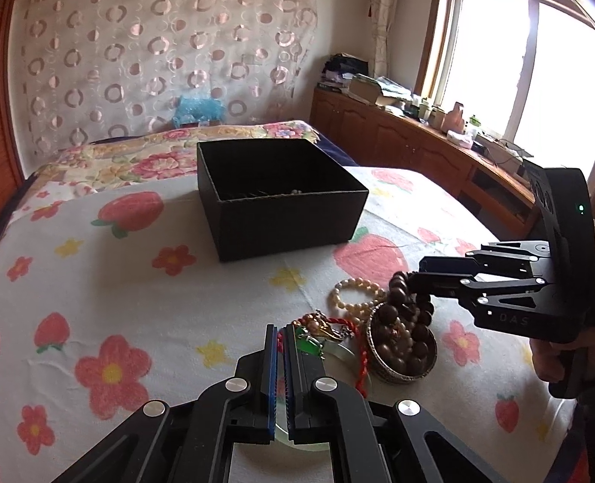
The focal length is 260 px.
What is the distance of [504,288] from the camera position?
0.447 feet

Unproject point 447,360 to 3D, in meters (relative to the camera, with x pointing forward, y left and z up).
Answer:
(0.165, -0.118, -0.088)

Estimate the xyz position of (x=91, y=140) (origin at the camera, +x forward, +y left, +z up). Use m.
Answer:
(1.430, 1.516, 0.811)

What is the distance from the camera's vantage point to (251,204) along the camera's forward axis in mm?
178

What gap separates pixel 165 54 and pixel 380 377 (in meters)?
2.110

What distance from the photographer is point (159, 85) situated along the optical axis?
1.488 metres

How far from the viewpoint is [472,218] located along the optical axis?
378 millimetres

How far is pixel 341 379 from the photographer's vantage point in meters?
0.144

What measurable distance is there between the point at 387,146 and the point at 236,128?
0.931 m

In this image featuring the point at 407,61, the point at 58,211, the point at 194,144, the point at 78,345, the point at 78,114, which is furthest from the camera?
the point at 407,61

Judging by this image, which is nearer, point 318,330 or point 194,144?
point 318,330

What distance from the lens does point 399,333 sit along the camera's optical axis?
162 millimetres

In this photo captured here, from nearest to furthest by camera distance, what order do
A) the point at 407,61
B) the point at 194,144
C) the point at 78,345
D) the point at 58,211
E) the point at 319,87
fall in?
the point at 78,345 → the point at 58,211 → the point at 194,144 → the point at 407,61 → the point at 319,87

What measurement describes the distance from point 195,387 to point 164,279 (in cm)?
8.9

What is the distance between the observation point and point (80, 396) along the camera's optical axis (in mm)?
96

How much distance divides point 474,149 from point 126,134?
2352 mm

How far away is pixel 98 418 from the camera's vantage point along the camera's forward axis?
91 mm

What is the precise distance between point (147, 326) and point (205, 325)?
0.041 meters

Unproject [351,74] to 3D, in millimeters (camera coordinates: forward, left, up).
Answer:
(1800, -450, 1354)

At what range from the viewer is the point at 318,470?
9.9 centimetres

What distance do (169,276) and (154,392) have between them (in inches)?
3.62

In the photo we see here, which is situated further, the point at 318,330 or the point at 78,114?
the point at 78,114

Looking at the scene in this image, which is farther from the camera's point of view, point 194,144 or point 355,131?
point 355,131
